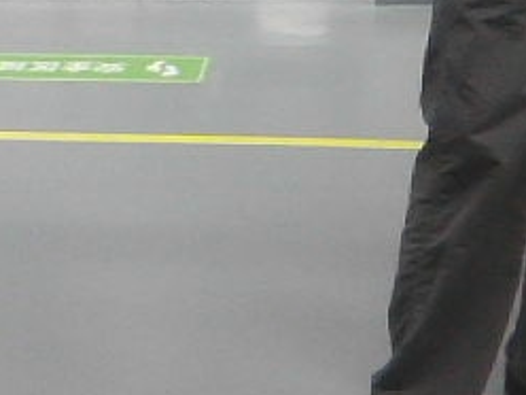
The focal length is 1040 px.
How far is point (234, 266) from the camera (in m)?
2.088
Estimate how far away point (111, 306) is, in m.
1.933
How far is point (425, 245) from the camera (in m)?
1.355
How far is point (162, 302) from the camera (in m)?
1.958
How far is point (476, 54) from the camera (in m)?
1.245
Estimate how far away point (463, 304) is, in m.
1.375
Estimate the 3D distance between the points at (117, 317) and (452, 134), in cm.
80.4
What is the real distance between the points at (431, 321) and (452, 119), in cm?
26.6
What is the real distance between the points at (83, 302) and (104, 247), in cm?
23.0
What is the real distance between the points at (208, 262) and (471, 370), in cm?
77.1
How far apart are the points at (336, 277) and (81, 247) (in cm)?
53.7
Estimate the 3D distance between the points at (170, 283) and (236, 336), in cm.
21.8
